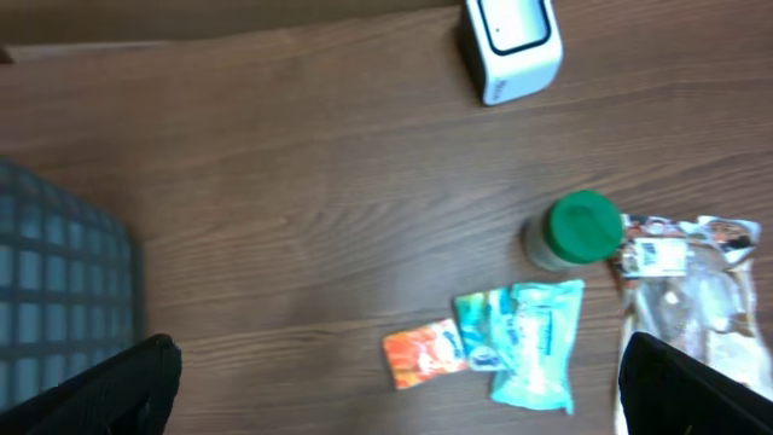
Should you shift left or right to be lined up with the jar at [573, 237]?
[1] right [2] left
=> [1]
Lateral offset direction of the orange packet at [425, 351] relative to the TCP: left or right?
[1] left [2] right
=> [2]
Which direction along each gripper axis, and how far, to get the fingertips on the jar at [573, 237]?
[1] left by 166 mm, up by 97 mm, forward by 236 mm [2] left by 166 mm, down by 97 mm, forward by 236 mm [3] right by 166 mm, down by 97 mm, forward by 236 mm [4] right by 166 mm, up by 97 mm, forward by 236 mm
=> [3]
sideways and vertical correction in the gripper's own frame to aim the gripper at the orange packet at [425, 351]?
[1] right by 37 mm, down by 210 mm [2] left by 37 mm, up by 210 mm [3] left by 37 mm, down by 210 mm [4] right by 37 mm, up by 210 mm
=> [1]
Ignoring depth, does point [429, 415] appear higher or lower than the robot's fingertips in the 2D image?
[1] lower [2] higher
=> [1]
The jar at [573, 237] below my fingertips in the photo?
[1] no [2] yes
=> [1]
